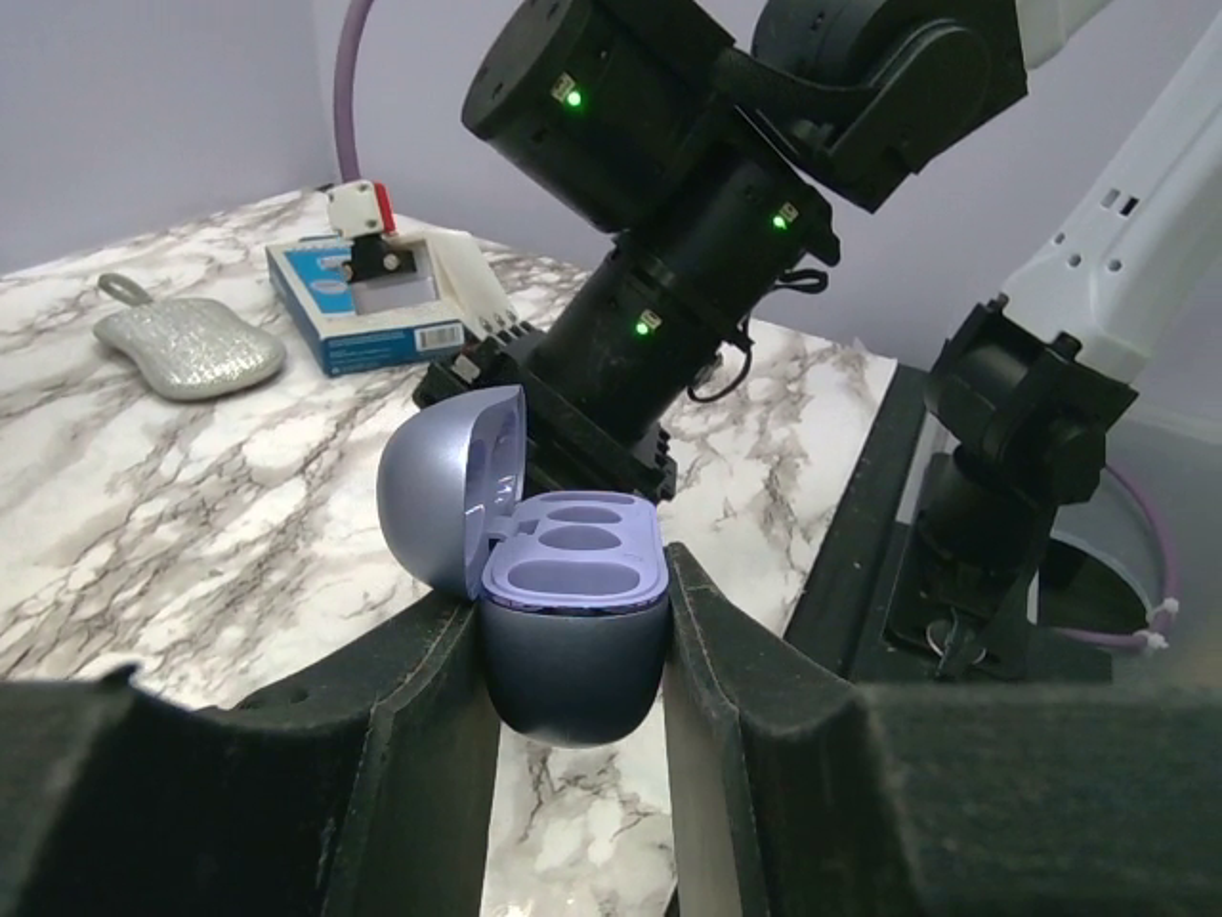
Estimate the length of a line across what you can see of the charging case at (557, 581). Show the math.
True span ≈ 5.2 cm
Edges: (440, 404), (644, 713)
Apparent span = √((644 - 440)² + (713 - 404)²) = 370 px
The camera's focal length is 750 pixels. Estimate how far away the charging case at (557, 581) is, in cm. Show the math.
Distance = focal length × true span / apparent span = 750 × 5.2 / 370 = 10.5 cm
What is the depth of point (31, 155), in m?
0.629
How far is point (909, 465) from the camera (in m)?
0.539
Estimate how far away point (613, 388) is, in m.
0.272
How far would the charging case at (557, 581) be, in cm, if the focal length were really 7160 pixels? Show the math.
Distance = focal length × true span / apparent span = 7160 × 5.2 / 370 = 100.6 cm
